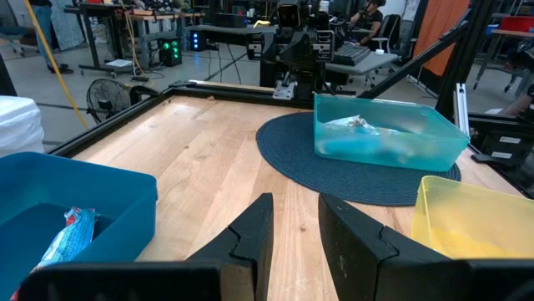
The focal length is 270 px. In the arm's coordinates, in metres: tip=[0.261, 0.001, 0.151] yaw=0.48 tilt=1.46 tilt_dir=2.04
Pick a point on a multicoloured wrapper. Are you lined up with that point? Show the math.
Multicoloured wrapper: pixel (73, 238)
Where the gripper would land if lowered straight down: below the image
Gap right in the image ≈ -0.183 m
Gap up in the image ≈ 0.097 m
Image right, in the arm's axes = (cos(yaw), sin(yaw)) = (cos(0.48), sin(0.48)) = (0.887, 0.462)
Image up, in the arm's axes = (-sin(yaw), cos(yaw)) = (-0.462, 0.887)
Move = gap right · image right + gap up · image up = -0.183 · (0.887, 0.462) + 0.097 · (-0.462, 0.887) = (-0.207, 0.001) m
New position = tip + move = (0.261, 0.001) + (-0.207, 0.001) = (0.054, 0.002) m
Length of the move = √((-0.207)² + 0.001²) = 0.207 m
Lined up (within 0.02 m)? 0.207 ≥ 0.02, so no
